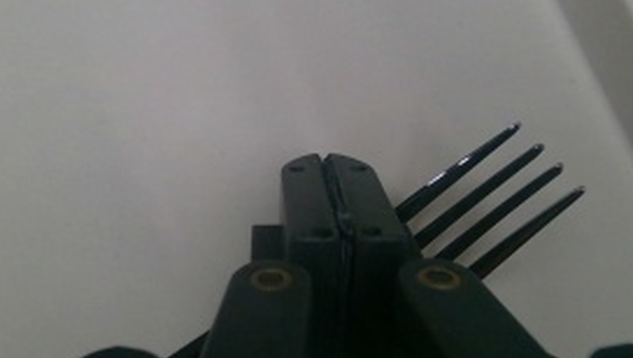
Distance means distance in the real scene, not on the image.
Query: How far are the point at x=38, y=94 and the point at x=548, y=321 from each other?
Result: The distance from the point at x=38, y=94 to the point at x=548, y=321 is 12.6cm.
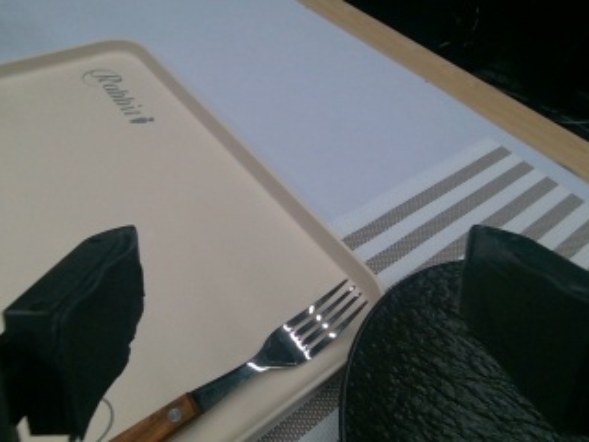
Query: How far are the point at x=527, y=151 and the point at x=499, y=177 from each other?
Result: The distance from the point at x=527, y=151 to the point at x=499, y=177 is 5.6cm.
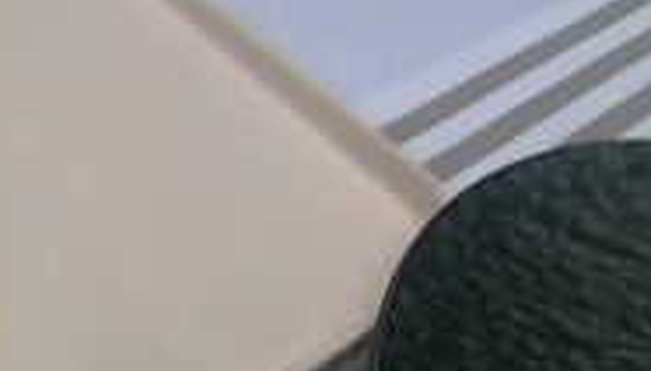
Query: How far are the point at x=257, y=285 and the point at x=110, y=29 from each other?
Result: The distance from the point at x=257, y=285 to the point at x=110, y=29 is 14.5cm.
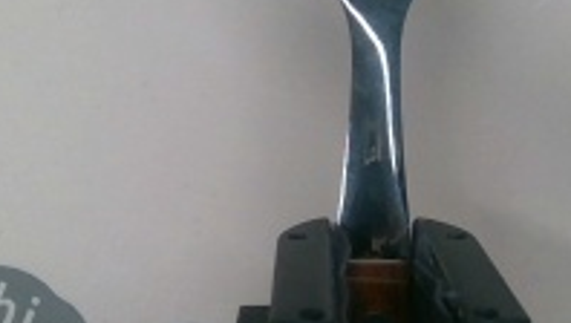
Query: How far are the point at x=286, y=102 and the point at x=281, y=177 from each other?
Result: The distance from the point at x=286, y=102 to the point at x=281, y=177 is 1.6cm.
